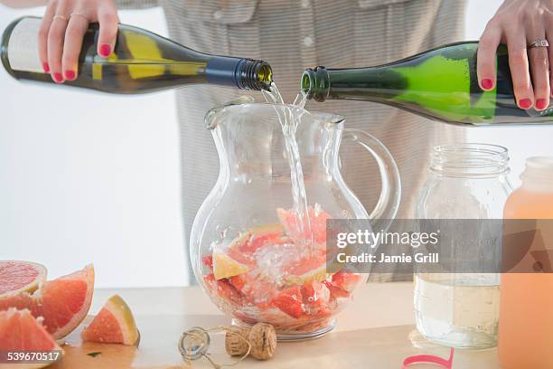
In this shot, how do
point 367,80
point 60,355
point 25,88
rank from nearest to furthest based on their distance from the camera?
point 60,355
point 367,80
point 25,88

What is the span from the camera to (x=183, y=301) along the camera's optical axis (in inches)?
44.4

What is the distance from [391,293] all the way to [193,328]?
332mm

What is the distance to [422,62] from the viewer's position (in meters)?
1.11

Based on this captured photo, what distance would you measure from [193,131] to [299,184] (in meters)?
0.61

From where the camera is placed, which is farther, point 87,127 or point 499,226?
point 87,127

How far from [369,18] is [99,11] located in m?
0.53

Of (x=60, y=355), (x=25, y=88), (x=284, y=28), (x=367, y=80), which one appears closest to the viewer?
(x=60, y=355)

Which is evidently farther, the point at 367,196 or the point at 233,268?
the point at 367,196

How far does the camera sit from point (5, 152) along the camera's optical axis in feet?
8.00

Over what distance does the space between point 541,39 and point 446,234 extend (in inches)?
11.6

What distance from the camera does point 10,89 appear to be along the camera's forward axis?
2422 mm

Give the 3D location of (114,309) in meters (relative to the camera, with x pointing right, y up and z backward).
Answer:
(-0.21, -0.16, -0.98)

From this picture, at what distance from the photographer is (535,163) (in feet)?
2.78

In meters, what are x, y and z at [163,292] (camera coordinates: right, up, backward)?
(-0.17, -0.17, -1.17)

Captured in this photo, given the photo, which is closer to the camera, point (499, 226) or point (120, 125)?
point (499, 226)

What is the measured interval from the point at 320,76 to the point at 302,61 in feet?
1.35

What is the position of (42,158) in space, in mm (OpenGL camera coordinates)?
(-751, 82, -2447)

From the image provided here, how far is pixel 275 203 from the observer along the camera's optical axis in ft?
3.15

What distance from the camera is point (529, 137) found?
7.46 feet

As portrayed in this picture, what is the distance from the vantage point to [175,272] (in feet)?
8.05

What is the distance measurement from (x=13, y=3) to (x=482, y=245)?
0.93 meters

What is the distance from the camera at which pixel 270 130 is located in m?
0.96
